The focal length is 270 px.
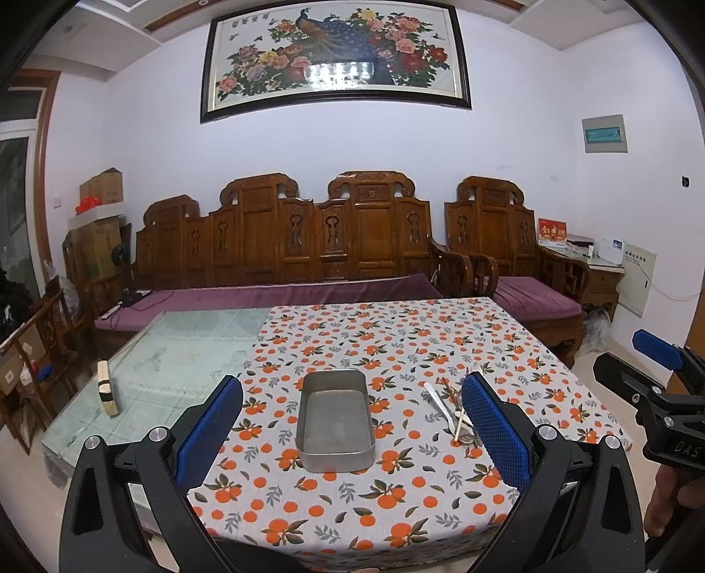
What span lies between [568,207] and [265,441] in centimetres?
232.9

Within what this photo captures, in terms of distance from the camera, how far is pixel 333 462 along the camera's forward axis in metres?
0.35

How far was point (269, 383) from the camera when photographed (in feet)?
1.89

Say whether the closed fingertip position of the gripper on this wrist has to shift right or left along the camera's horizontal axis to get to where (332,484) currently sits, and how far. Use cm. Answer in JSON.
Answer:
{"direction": "left", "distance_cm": 2.9}

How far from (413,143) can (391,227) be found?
567mm

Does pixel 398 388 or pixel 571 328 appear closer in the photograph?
pixel 398 388

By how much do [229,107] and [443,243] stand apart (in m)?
1.70

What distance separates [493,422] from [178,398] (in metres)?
0.66

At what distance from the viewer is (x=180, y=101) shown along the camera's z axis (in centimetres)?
125.7

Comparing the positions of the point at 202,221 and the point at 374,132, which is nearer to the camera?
the point at 374,132

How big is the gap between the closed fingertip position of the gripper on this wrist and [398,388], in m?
0.46

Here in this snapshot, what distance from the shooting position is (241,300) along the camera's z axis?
135.6 cm

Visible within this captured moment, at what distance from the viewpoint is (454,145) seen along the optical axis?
1.45 meters

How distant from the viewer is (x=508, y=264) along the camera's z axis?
1.58 meters

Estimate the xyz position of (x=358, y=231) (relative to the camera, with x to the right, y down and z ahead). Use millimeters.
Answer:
(36, -404, 1571)

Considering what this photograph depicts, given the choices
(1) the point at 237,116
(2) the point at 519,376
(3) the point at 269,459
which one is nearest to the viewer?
(3) the point at 269,459

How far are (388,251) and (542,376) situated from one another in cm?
118.5

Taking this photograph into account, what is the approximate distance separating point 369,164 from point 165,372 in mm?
1497

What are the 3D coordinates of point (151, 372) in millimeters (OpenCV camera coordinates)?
(-566, 204, 591)

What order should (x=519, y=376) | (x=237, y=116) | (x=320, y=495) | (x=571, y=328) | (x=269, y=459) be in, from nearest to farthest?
(x=320, y=495)
(x=269, y=459)
(x=519, y=376)
(x=571, y=328)
(x=237, y=116)

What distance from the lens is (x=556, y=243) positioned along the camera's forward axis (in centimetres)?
152.6

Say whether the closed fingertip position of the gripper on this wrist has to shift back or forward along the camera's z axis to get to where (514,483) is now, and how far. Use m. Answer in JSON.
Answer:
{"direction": "back", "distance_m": 0.072}

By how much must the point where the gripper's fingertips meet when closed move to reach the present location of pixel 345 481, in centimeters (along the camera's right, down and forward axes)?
(-0.9, 24.3, 21.6)

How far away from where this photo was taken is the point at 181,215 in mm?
1531

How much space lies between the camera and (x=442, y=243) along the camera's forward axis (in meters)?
1.66

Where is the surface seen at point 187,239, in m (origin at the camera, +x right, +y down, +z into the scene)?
(-1.116, -0.409, 1.560)

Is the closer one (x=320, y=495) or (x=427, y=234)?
(x=320, y=495)
